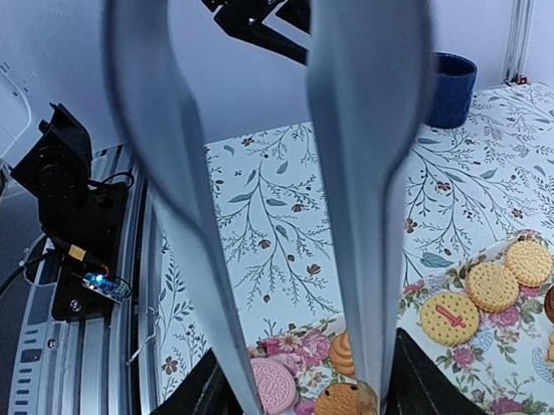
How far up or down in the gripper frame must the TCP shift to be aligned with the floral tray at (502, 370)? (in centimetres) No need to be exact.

Down 13 cm.

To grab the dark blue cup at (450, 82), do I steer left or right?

Right.

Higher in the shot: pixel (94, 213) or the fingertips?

Pixel (94, 213).

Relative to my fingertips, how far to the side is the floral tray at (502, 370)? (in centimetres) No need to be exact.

Right 14 cm.

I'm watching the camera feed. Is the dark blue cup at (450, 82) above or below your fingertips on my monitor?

Above.

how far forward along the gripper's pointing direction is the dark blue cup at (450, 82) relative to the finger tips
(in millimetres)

353 mm.

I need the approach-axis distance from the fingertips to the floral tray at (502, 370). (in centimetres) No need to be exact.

5 cm.

